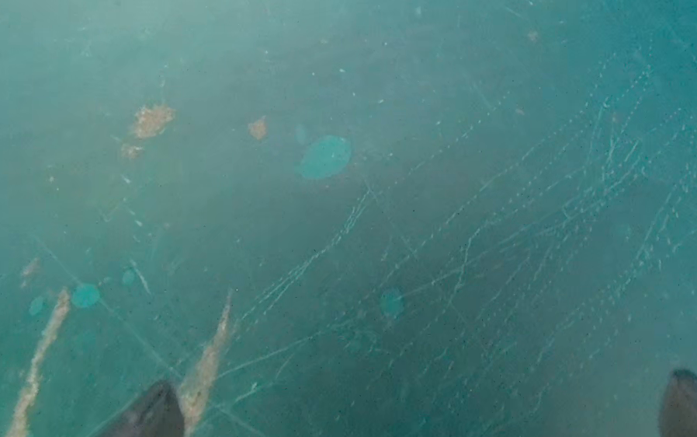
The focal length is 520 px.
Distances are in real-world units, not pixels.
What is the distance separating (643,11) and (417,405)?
170 mm

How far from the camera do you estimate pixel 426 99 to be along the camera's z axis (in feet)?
0.65

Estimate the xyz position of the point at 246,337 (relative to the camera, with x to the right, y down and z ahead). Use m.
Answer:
(-0.030, 0.032, 0.177)

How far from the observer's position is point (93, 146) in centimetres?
20.6

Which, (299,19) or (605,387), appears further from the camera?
(299,19)

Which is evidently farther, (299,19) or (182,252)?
(299,19)

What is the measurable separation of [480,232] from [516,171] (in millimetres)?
26

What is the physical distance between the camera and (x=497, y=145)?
18.7 cm

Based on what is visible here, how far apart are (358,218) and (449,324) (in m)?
0.04

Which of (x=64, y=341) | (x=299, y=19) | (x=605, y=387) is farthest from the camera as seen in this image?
(x=299, y=19)

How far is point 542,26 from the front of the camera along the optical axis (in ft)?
0.66

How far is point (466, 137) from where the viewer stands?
0.19 m

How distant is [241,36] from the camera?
0.22m

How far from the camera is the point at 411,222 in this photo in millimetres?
182

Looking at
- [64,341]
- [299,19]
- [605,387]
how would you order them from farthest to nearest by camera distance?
[299,19] > [64,341] > [605,387]

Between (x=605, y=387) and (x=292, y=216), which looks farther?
(x=292, y=216)

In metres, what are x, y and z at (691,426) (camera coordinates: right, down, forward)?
(0.057, 0.031, 0.088)

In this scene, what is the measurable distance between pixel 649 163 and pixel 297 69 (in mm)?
138

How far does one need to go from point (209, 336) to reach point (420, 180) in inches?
3.22

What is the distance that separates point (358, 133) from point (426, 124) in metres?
0.03

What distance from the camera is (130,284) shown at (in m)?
0.19

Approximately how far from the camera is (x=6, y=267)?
0.19 m

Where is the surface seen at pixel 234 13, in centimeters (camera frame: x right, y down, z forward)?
(-4.9, -8.3, 22.1)
